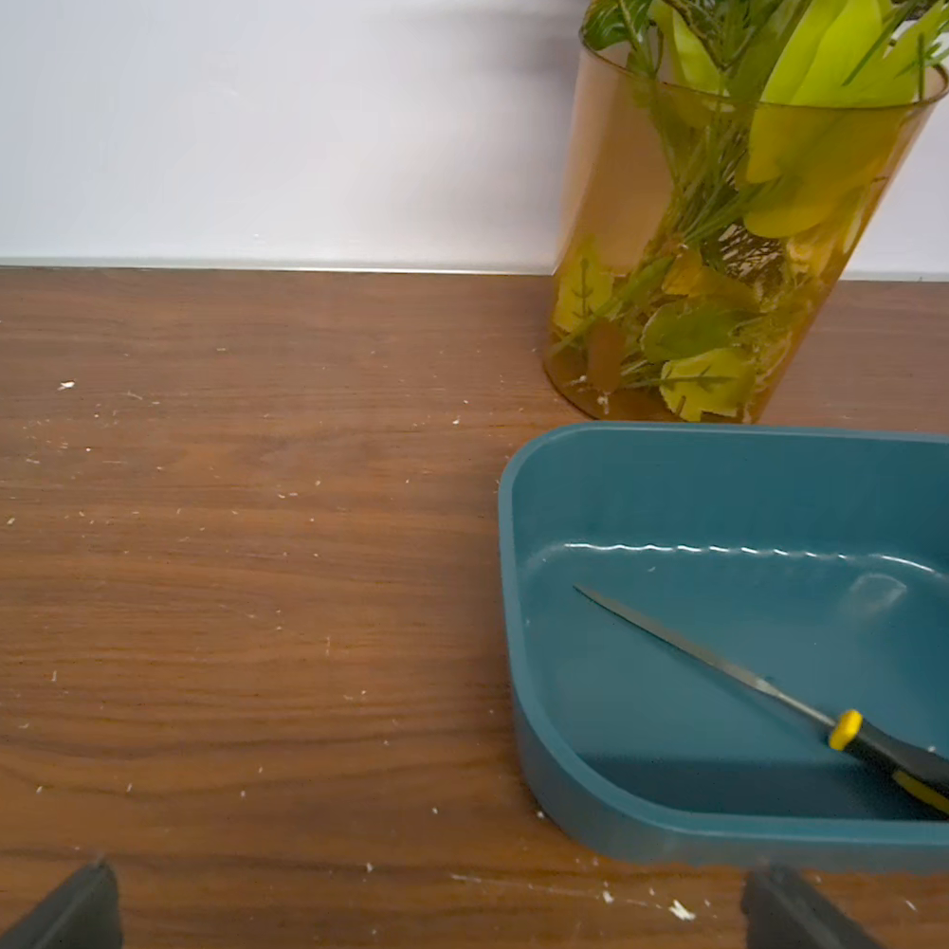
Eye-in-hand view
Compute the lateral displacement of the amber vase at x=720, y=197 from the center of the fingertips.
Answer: I need to move sideways to line up with the amber vase at x=720, y=197, and the move is 5.5 inches right.
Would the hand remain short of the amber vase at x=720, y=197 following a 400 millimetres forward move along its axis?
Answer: No
